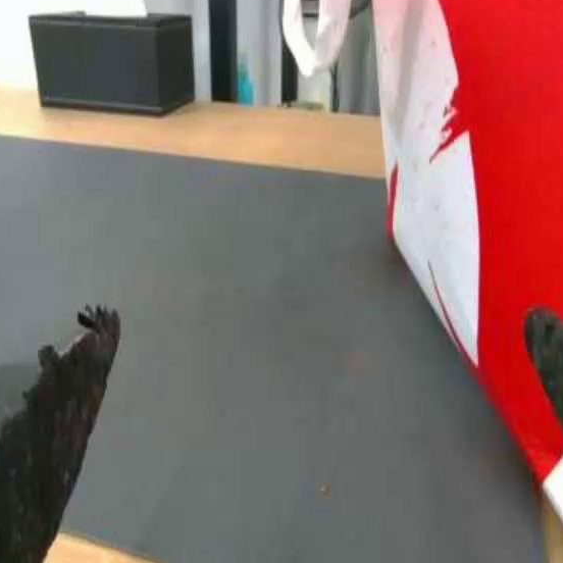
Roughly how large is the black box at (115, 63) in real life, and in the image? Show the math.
Real size ~ 23.0 cm
Endpoints: (35, 62), (193, 64)
Size in the image = sqrt((193 - 35)**2 + (64 - 62)**2) = 158 px
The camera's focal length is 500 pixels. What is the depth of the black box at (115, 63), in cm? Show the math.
Distance = focal length * real size / size in the image = 500 * 23.0 / 158 = 72.8 cm
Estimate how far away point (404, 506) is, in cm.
21.7
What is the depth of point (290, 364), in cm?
29.0
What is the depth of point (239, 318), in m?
0.325
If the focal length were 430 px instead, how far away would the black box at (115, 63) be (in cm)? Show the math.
Distance = focal length * real size / size in the image = 430 * 23.0 / 158 = 62.6 cm
